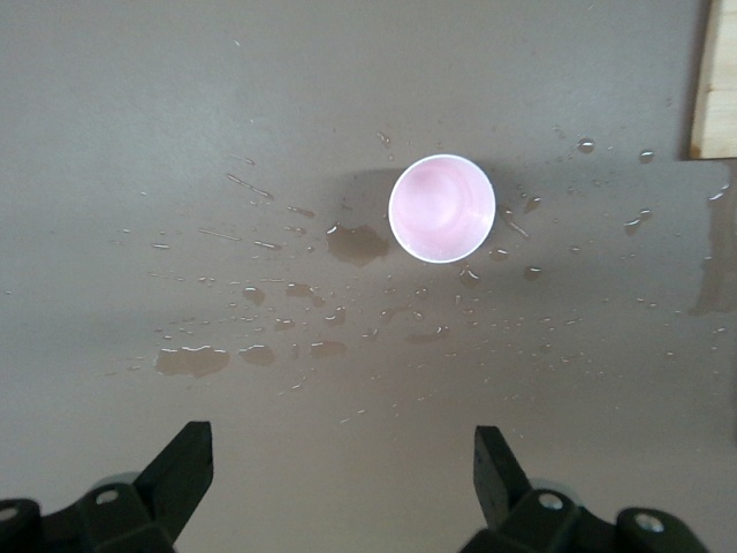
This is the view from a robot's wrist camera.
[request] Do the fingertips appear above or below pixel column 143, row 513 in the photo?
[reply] above
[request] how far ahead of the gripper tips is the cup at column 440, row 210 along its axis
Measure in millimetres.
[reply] 234 millimetres
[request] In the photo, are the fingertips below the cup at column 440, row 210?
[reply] yes
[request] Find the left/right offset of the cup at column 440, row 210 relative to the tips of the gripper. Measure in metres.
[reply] right: 0.069 metres
